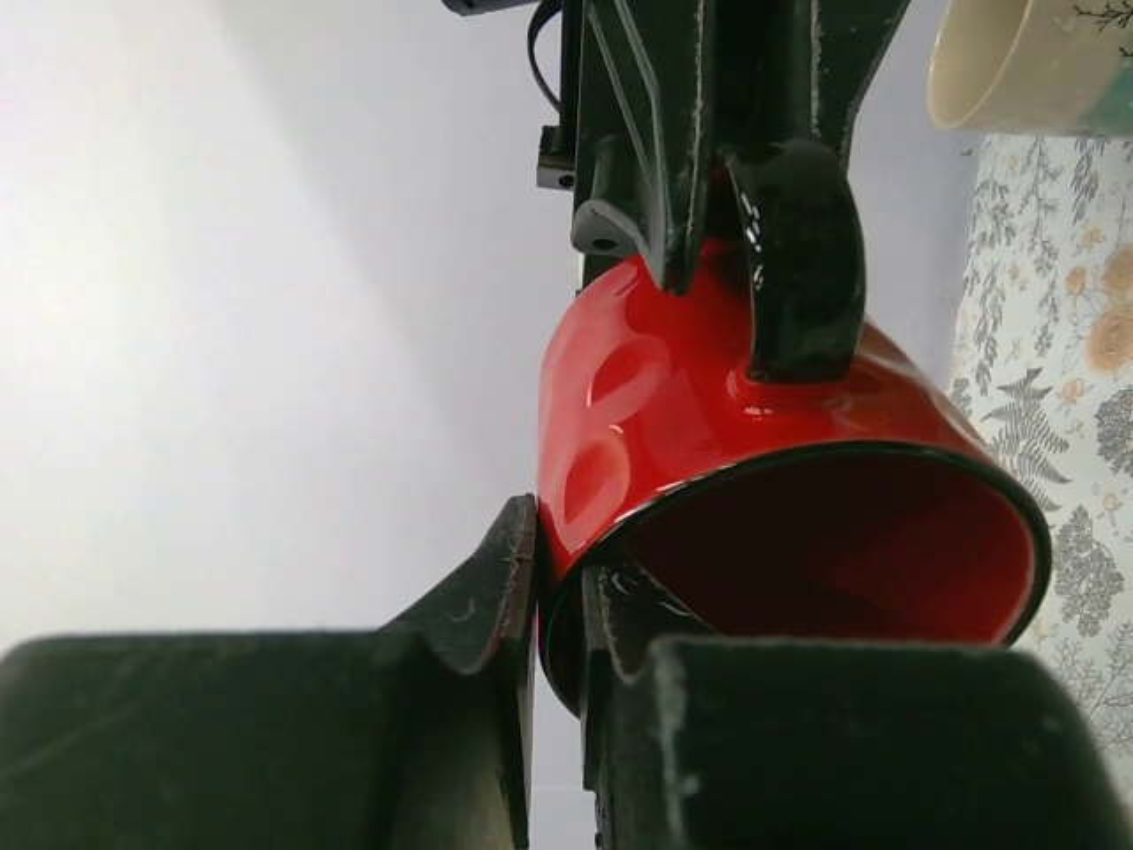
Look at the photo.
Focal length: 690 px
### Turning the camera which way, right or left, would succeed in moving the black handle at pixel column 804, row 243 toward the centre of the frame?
Right

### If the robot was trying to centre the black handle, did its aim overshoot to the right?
No

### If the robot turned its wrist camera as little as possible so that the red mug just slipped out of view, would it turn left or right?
Left

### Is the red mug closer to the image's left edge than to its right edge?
No

